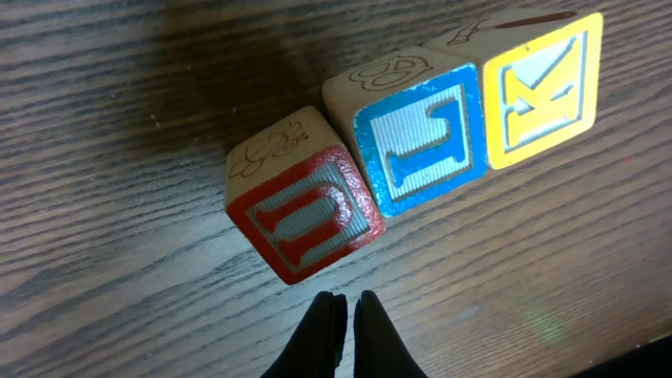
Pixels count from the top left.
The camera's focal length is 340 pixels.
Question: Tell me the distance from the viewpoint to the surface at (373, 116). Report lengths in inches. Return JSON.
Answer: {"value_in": 2.8}

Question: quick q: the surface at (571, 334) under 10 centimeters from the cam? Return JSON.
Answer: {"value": false}

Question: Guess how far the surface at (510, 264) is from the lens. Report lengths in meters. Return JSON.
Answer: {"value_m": 0.155}

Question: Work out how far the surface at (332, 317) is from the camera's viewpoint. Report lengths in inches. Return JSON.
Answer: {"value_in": 3.0}

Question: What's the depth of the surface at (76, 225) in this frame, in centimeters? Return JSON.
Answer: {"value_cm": 9.6}

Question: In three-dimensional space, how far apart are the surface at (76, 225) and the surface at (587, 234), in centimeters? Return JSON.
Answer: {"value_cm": 20.4}

